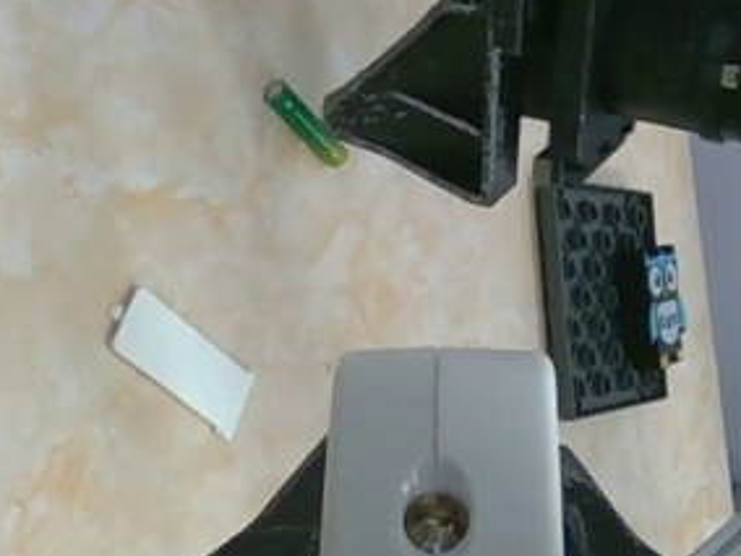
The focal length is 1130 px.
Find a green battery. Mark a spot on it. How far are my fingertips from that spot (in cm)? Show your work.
Where the fingertips would meet: pixel (446, 471), depth ≈ 14.9 cm
Green battery: pixel (285, 103), depth ≈ 43.4 cm
Forward = object depth - fingertip depth = 43.4 - 14.9 = 28.5 cm
Right of the fingertips ≈ -6.2 cm
Down from the fingertips ≈ -10.4 cm
Total distance = √(forward² + right² + down²) = √(28.5² + (-6.2)² + (-10.4)²) = 31.0 cm
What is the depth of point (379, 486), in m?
0.093
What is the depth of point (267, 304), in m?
0.422
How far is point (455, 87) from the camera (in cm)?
37.0
